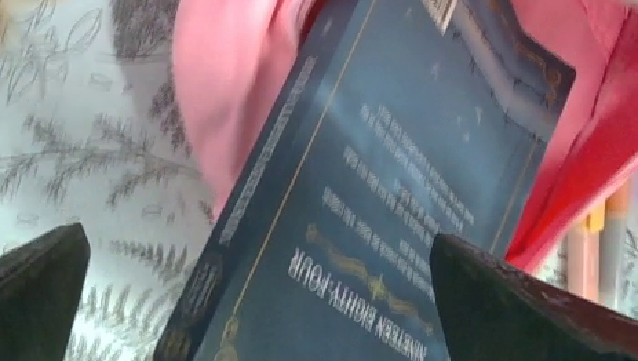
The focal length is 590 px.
What's the depth to the surface at <252, 128> in cm? Format: JSON
=> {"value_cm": 20.9}
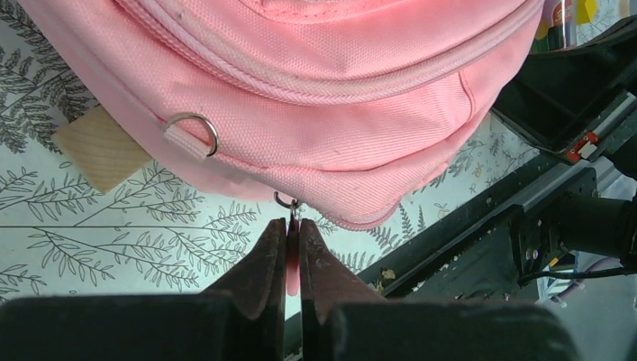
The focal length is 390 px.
What's the depth to the surface at <448, 244> in cm? Format: JSON
=> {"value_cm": 35.8}
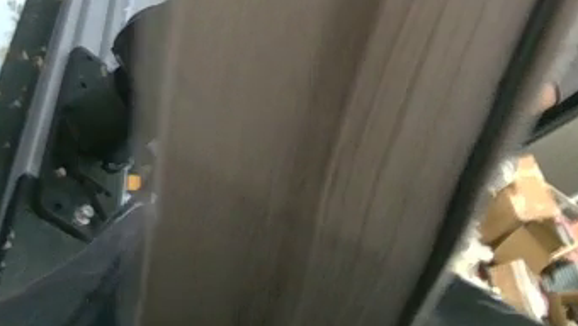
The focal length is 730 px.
What's the depth to the surface at <82, 123> in cm? Format: JSON
=> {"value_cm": 55.8}
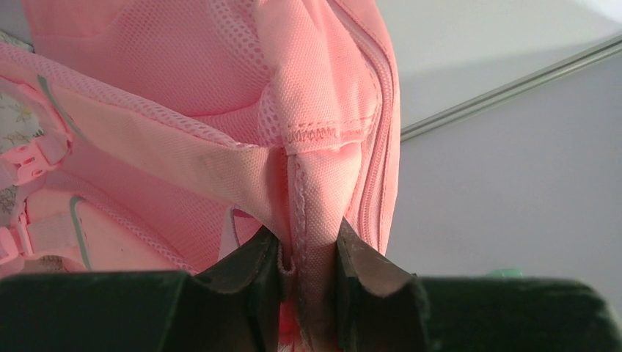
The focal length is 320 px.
What's the depth to the surface at <488, 37> in cm? Format: JSON
=> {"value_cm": 68.2}
